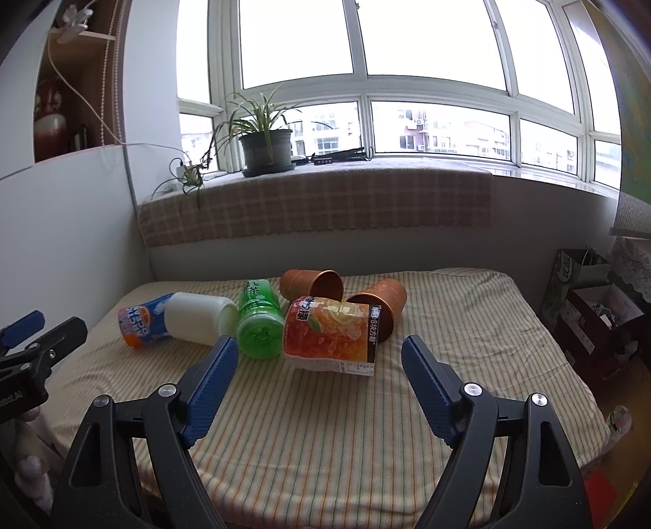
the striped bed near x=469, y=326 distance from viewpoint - 308 millimetres
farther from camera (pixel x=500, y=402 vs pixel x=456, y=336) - Pixel x=456, y=336
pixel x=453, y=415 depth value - 62 millimetres
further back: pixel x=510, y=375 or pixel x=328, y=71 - Pixel x=328, y=71
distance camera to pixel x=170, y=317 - 304 millimetres
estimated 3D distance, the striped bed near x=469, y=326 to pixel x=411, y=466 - 214 millimetres
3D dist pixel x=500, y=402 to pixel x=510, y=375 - 236 millimetres
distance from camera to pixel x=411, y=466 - 159 millimetres
